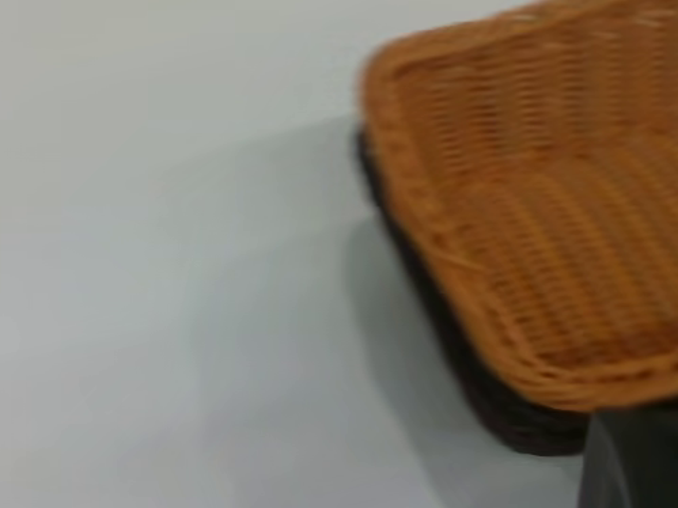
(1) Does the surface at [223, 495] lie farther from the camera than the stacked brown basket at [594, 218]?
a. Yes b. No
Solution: b
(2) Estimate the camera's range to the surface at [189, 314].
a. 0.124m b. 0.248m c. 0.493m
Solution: c
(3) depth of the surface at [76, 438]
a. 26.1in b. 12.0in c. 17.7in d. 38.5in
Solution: c
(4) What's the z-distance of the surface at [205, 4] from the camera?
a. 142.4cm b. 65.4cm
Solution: b
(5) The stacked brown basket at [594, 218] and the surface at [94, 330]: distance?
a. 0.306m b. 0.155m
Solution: a
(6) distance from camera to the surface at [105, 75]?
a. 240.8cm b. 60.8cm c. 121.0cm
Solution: b
